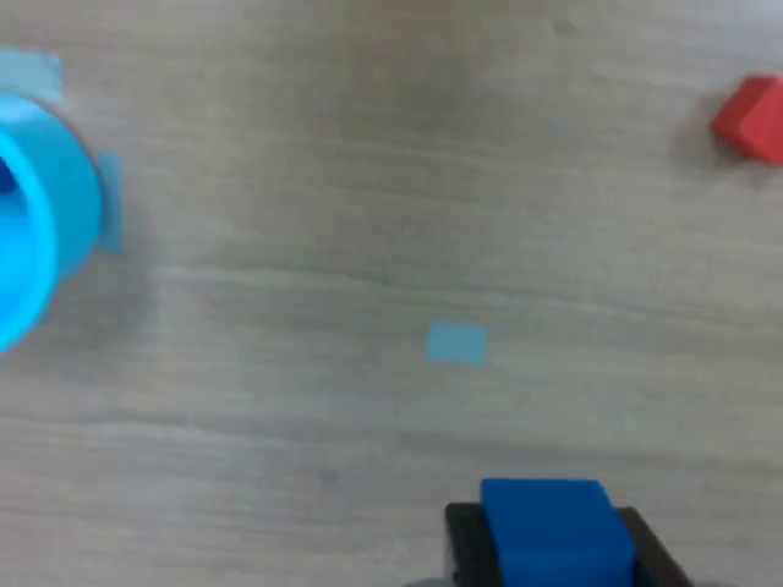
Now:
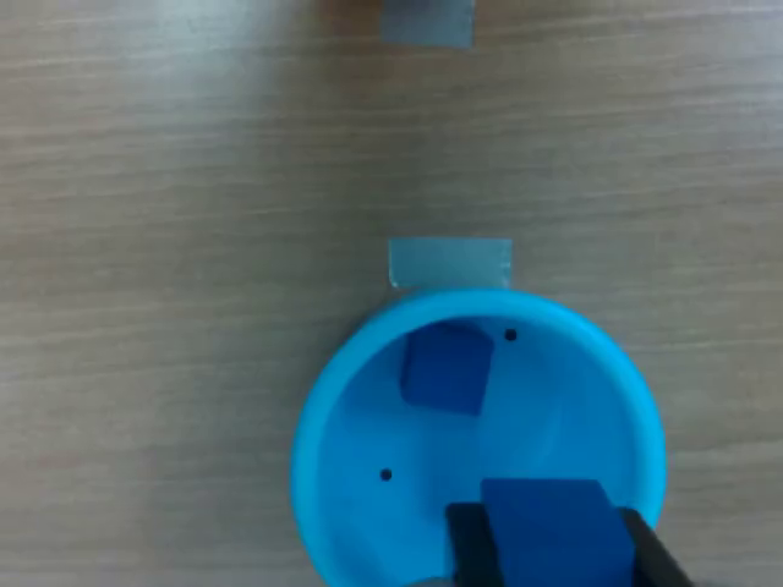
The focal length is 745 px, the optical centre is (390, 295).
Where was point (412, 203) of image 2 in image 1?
out of view
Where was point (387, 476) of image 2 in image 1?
out of view
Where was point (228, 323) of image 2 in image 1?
out of view
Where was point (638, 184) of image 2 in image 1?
[177, 29]
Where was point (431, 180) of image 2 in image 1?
out of view
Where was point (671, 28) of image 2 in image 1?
out of view
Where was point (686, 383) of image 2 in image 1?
[217, 212]
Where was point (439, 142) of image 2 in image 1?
out of view
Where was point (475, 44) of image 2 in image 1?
out of view
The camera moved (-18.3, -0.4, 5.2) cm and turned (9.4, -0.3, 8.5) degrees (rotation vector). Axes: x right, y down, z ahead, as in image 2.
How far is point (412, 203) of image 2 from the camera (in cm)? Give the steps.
Same point in image 1: out of view, so can't triangulate
Depth ≈ 26.3 cm
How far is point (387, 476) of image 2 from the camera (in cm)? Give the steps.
Same point in image 1: out of view, so can't triangulate
Depth ≈ 27.1 cm
